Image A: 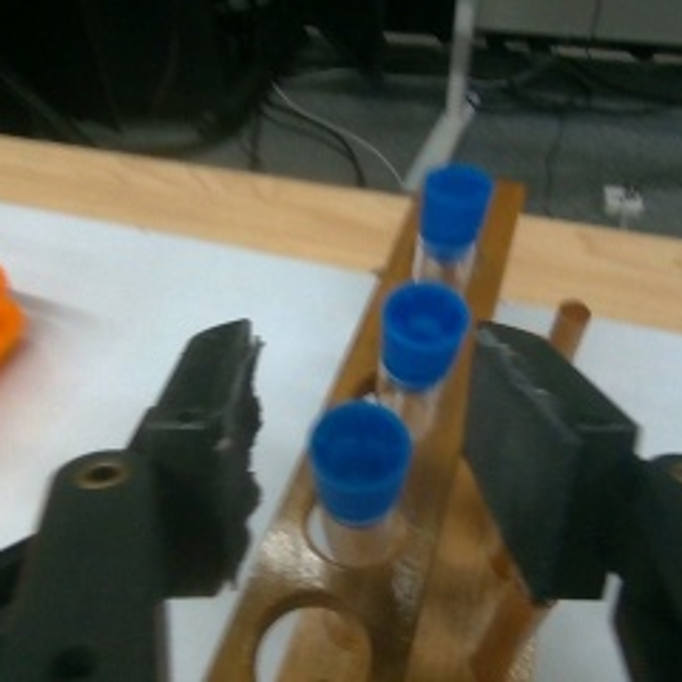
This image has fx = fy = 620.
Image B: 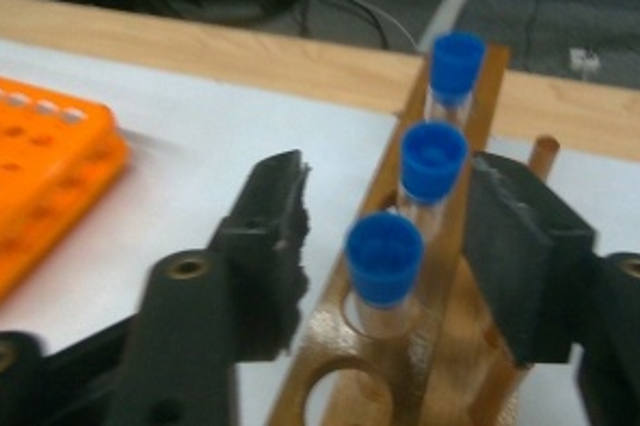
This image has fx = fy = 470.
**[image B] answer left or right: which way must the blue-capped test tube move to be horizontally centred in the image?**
left

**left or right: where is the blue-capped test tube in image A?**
right

